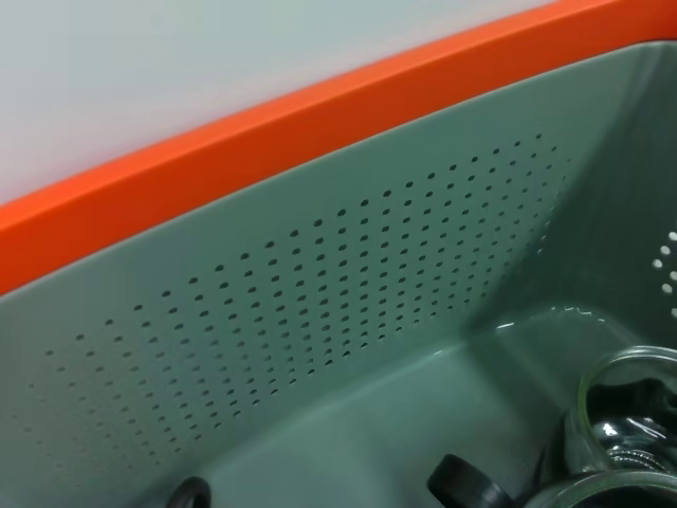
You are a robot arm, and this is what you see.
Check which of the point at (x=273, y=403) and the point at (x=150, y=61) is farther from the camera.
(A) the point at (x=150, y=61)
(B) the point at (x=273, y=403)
B
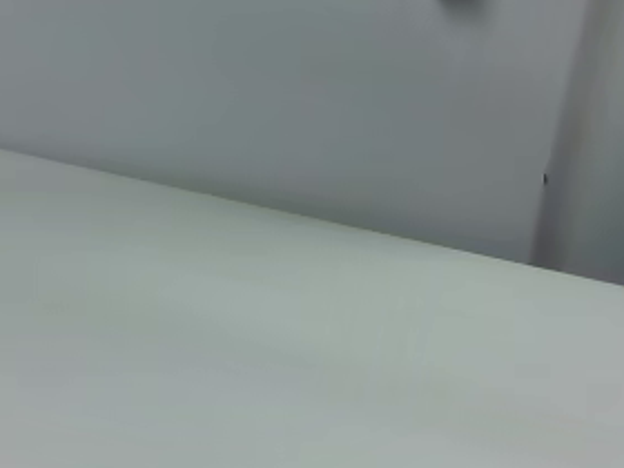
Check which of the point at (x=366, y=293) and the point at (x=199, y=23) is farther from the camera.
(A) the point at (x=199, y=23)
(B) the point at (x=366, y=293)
A
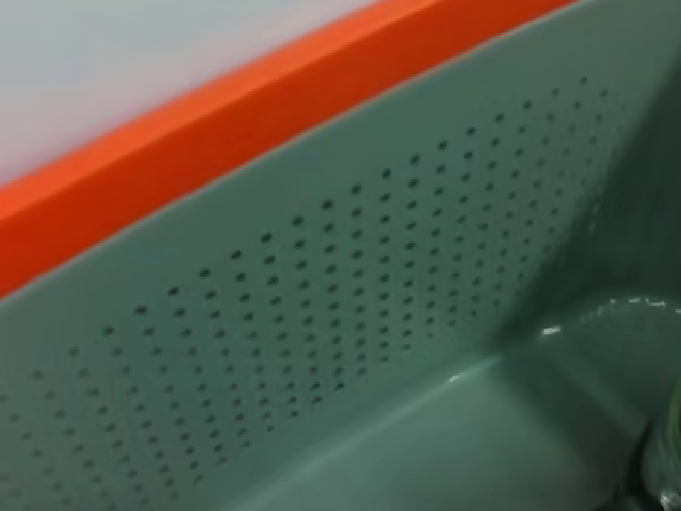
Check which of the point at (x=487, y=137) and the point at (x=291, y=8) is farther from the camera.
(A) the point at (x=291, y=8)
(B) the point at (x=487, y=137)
B
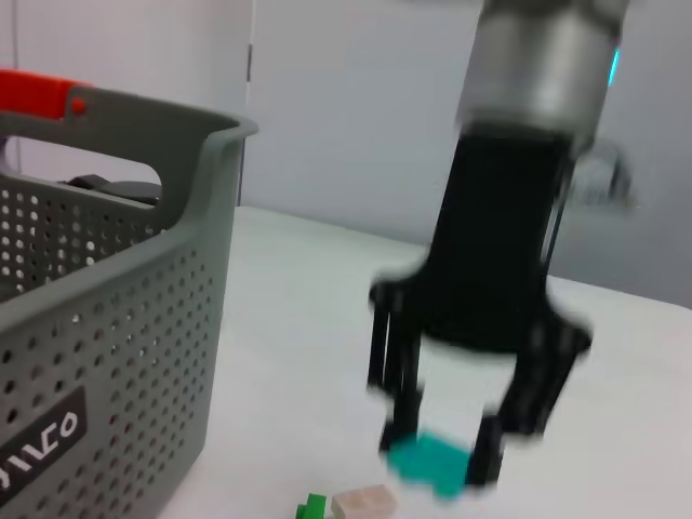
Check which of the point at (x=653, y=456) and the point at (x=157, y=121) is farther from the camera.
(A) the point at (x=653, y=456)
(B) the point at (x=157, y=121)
A
